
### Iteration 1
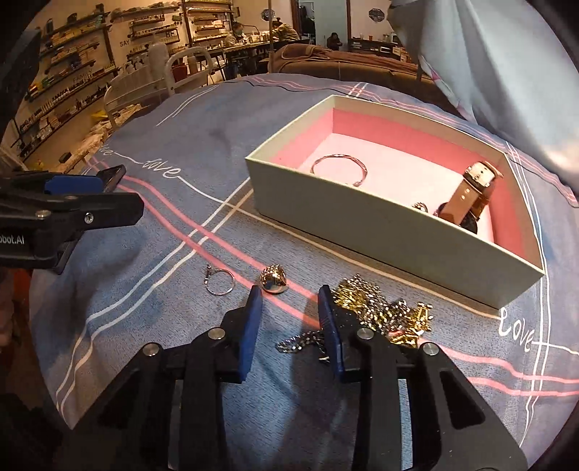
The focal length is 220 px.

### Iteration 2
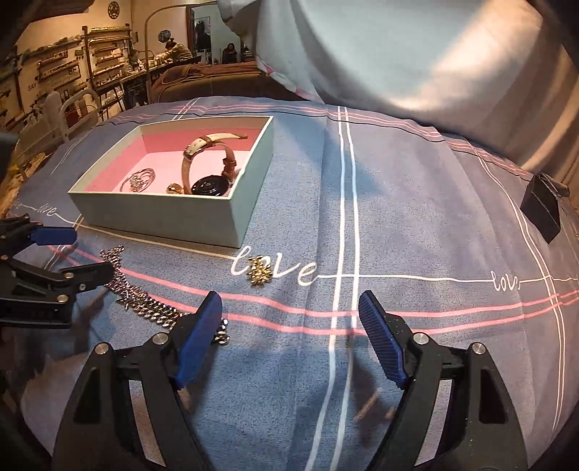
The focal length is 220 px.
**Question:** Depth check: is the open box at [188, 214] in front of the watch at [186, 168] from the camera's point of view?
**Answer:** Yes

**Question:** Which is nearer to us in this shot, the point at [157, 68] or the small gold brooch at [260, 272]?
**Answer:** The small gold brooch at [260, 272]

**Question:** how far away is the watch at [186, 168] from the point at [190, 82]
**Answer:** 107.4 cm

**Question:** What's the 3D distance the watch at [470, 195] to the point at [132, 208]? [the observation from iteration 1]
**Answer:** 20.4 cm

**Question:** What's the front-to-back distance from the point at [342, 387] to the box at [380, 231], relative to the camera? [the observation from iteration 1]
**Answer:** 2.4 cm

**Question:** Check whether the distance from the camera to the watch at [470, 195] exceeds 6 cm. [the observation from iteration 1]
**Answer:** Yes

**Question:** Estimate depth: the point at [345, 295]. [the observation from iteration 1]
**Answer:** 12.0 cm

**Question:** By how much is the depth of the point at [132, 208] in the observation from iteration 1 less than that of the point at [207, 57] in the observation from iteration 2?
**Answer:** 341.2 cm

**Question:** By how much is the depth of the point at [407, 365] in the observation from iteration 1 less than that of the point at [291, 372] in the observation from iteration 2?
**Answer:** 5.1 cm

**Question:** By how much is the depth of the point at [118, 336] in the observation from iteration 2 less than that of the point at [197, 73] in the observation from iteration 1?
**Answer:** 61.9 cm

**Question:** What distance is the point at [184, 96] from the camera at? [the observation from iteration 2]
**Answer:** 88.9 cm

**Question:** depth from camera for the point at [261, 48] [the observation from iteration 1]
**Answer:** 233.9 cm

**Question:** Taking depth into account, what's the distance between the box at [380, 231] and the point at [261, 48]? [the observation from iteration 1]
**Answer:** 348.6 cm

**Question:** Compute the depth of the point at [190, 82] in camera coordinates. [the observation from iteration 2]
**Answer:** 85.5 cm

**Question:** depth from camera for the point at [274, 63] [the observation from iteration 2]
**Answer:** 41.3 cm

